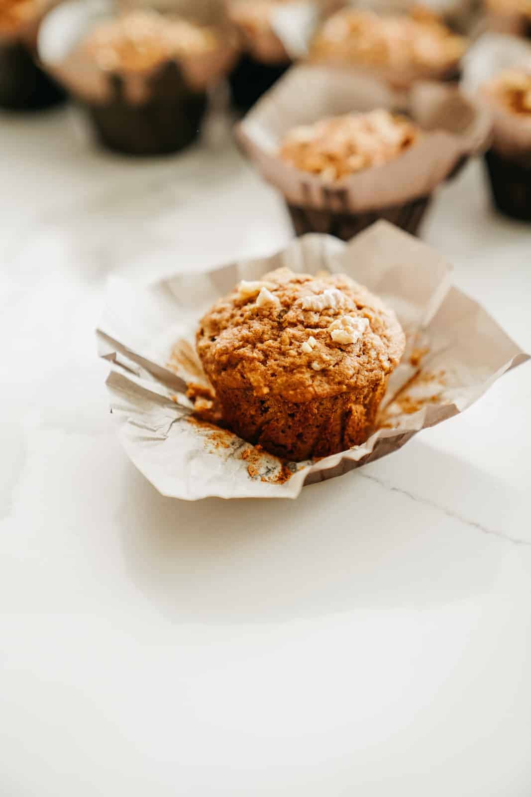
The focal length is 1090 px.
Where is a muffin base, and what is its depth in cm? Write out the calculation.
Location: (302, 422)
Endpoints: (224, 420), (375, 420)
Span in the image = 375 - 224 = 151 px
Actual span ~ 4.7 cm
Distance from the camera = focal length * actual span / span in the image = 1090 * 4.7 / 151 = 33.9 cm
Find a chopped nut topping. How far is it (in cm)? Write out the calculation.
Location: (387, 41)
Endpoints: (316, 38), (466, 46)
Span in the image = sqrt((466 - 316)**2 + (46 - 38)**2) = 150 px
Actual span ~ 7.1 cm
Distance from the camera = focal length * actual span / span in the image = 1090 * 7.1 / 150 = 51.6 cm
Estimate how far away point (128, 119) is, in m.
0.53
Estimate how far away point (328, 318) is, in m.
0.34
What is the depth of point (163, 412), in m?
0.35
